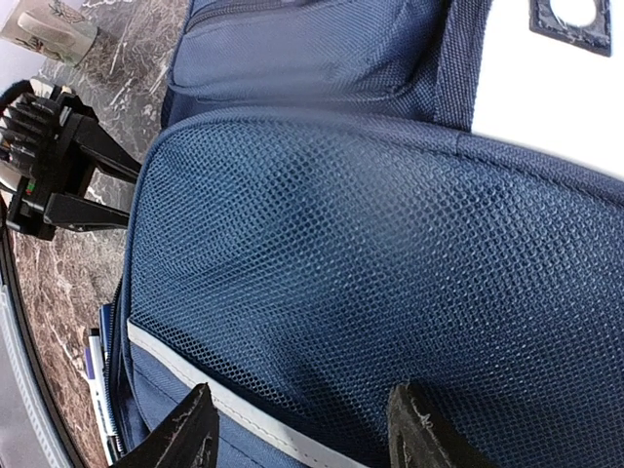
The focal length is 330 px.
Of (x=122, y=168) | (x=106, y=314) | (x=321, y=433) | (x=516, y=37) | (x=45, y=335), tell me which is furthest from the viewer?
(x=45, y=335)

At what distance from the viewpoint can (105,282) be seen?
260 mm

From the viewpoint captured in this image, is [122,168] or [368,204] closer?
[368,204]

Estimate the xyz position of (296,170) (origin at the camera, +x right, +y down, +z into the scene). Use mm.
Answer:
(-2, -18, 95)

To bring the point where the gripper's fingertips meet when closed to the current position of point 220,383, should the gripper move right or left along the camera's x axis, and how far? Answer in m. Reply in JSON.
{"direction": "left", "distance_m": 0.031}

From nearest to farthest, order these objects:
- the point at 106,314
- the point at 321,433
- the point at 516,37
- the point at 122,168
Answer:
1. the point at 516,37
2. the point at 321,433
3. the point at 122,168
4. the point at 106,314

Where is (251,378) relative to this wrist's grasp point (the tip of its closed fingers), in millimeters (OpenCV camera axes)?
(-19, -1, 17)

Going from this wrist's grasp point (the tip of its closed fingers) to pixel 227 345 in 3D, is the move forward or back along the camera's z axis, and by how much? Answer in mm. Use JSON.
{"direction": "forward", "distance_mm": 23}

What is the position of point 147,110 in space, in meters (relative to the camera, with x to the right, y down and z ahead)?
(-0.141, -0.113, 0.268)

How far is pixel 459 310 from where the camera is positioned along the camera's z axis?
76 millimetres

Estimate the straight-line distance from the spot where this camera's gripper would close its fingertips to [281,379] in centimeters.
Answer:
1.4

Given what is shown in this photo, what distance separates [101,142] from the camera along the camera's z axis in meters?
0.188

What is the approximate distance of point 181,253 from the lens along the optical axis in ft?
0.399

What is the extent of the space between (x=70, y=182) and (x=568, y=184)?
282mm

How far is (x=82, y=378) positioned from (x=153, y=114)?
26.8 centimetres

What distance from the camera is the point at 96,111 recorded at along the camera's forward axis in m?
0.315

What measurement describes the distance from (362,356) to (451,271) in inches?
1.39

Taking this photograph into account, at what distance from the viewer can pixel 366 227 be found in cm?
8.7

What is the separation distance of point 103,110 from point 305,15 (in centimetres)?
31.0

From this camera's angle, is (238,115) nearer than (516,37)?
No

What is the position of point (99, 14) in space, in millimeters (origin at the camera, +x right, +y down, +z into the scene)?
(-327, -355, 388)

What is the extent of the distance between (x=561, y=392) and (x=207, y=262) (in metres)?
0.118

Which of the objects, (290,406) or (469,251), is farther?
(290,406)

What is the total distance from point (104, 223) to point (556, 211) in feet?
0.760

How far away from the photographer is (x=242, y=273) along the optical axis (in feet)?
0.358

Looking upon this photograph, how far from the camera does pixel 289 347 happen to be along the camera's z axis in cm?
10.2

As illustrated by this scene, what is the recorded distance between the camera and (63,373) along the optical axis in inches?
11.15
